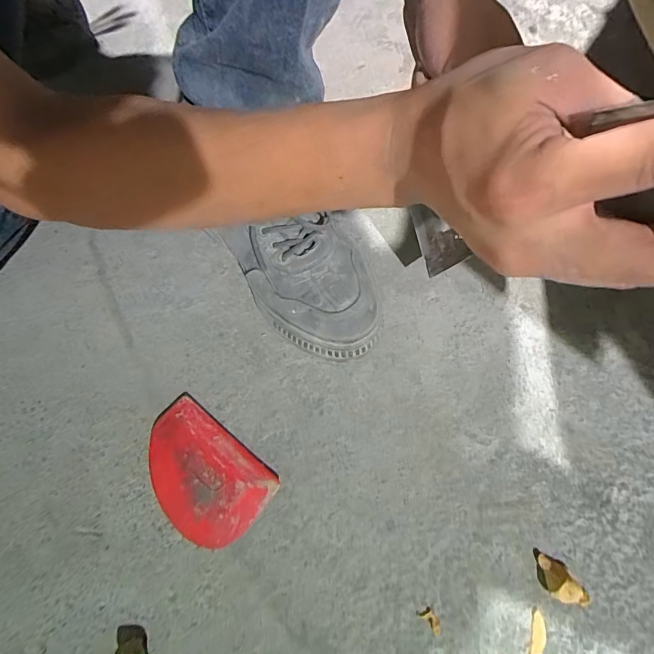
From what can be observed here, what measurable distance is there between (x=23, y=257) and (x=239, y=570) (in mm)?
371

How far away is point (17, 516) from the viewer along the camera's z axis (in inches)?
11.78

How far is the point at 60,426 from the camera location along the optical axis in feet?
1.090

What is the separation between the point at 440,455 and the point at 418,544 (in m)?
0.069

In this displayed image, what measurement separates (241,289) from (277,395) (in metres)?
0.115

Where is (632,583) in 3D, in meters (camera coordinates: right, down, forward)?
(0.226, 0.190, 0.294)

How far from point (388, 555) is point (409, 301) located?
21.9cm

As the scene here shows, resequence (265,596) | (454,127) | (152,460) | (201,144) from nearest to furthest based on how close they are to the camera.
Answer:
(454,127)
(201,144)
(265,596)
(152,460)

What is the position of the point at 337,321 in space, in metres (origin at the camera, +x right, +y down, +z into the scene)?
(0.009, -0.004, 0.328)

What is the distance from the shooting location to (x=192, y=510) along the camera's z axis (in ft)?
0.984

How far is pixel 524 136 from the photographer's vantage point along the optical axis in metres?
0.140

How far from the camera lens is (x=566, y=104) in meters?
0.147

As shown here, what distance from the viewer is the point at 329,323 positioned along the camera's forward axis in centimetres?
32.9

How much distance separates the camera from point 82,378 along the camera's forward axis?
0.351m

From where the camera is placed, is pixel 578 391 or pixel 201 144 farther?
pixel 578 391

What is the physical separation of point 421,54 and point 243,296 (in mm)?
245

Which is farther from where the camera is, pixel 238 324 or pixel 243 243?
pixel 238 324

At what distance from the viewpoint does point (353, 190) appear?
21.2 cm

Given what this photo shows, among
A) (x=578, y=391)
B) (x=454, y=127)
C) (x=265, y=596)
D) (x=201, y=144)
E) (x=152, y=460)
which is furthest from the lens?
(x=578, y=391)

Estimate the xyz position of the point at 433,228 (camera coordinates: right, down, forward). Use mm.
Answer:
(90, -84, 336)

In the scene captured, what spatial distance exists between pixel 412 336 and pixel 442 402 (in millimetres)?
65

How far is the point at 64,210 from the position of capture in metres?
0.241

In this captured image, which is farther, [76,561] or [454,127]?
[76,561]
